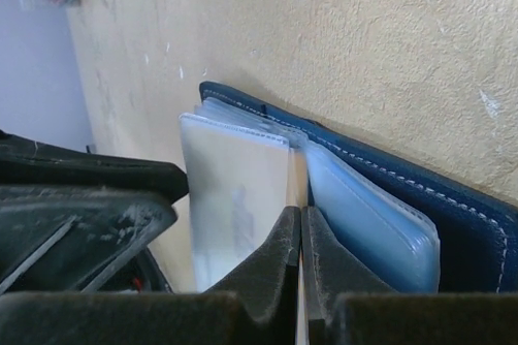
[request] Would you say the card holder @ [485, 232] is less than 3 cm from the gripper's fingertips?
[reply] No.
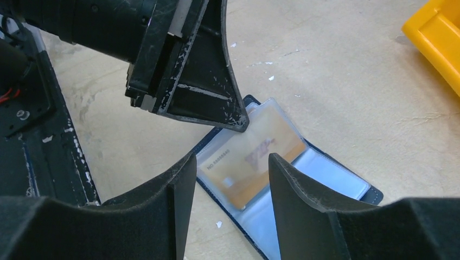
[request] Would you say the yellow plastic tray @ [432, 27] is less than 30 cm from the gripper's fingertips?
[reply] Yes.
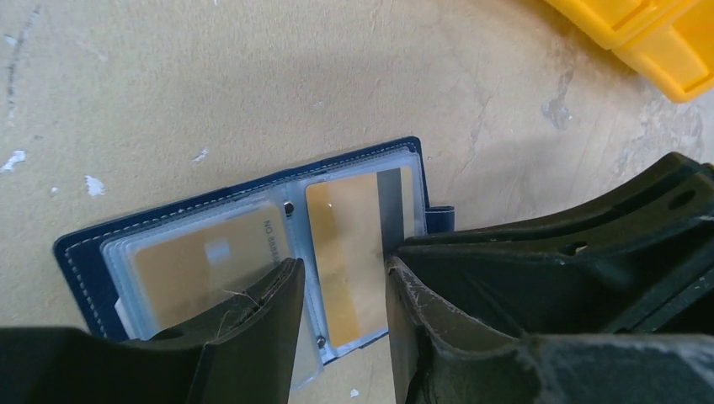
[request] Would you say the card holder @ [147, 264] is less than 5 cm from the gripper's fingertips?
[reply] No.
